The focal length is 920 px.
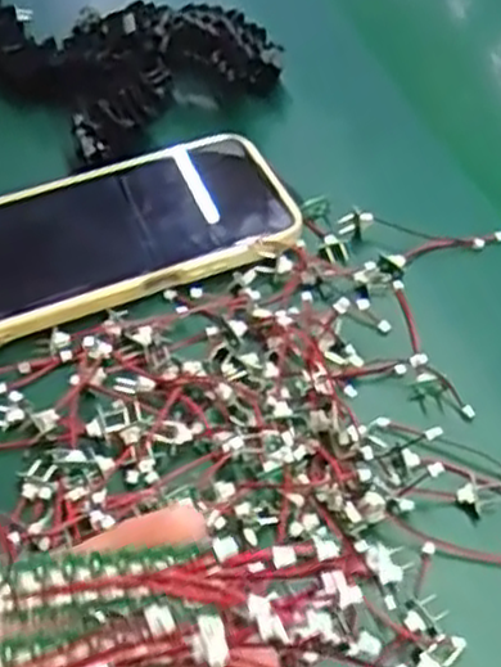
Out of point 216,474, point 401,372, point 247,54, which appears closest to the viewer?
point 216,474

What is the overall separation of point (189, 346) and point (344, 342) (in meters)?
0.067

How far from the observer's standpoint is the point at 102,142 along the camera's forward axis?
461 mm

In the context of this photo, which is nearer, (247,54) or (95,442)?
(95,442)

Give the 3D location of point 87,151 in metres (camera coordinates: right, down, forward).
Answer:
(-0.082, -0.092, 0.463)

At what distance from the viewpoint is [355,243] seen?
1.447ft

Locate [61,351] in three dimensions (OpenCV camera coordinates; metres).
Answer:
(-0.081, 0.008, 0.388)

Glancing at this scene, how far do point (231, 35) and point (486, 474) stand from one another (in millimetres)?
267

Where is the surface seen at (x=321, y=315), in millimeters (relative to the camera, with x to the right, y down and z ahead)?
(31, -8, 398)

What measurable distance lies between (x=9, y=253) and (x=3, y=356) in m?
0.063

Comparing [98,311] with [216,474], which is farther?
[98,311]

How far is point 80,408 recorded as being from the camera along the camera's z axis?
1.194 ft

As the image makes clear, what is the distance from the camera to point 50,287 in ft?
1.320

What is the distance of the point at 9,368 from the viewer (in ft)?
1.261

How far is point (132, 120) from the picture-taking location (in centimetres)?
47.4

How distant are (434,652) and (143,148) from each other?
27.9 centimetres

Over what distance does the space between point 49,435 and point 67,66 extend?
0.775 feet

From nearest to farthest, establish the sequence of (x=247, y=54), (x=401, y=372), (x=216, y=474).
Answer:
1. (x=216, y=474)
2. (x=401, y=372)
3. (x=247, y=54)

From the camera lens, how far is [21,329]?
1.279 ft

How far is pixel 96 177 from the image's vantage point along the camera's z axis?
45.4 centimetres

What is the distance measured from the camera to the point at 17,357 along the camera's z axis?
1.270 feet

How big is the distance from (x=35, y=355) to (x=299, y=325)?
0.374 feet

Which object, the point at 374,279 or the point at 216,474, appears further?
the point at 374,279
